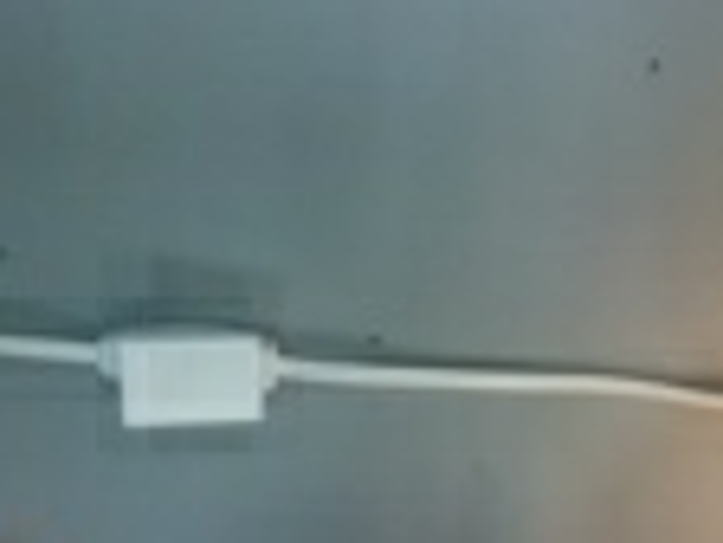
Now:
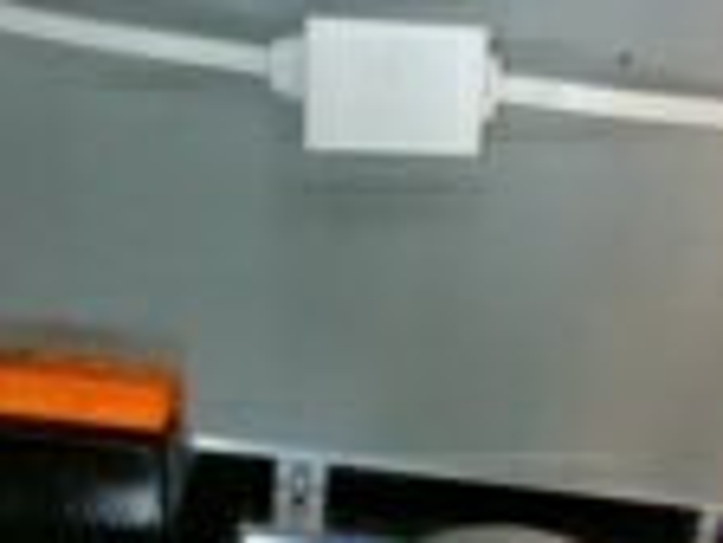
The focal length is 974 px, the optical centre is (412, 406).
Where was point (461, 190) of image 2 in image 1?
[260, 431]
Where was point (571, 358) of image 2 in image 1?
out of view
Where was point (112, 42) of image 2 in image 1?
out of view
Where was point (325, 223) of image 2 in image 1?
[154, 457]
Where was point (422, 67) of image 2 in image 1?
[209, 368]
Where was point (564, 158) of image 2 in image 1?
[339, 406]
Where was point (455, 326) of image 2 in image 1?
[265, 528]
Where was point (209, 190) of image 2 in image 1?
[58, 437]
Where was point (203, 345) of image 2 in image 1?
out of view
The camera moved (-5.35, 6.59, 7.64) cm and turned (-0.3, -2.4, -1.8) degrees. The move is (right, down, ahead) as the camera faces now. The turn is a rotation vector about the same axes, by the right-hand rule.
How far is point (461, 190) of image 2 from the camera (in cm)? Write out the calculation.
Match in image 1: (260, 431)
Lens distortion: small
Without the rotation = (260, 431) rotated by (0.3, 2.4, 1.8) degrees = (301, 422)
Parallax in y = 422 - 190 = 232 px
Pixels from centre = 422 - 406 = 16 px
Depth = (focal length * move down - pixels from centre * move ahead) / parallax = (974 * 6.59 - 16 * 7.64) / 232 = (6418.66 - 122.24) / 232 = 6296.42 / 232 = 27.1 cm
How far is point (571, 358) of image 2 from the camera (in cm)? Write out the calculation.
Match in image 1: out of view, so can't triangulate
Depth by eye ≈ 29.3 cm
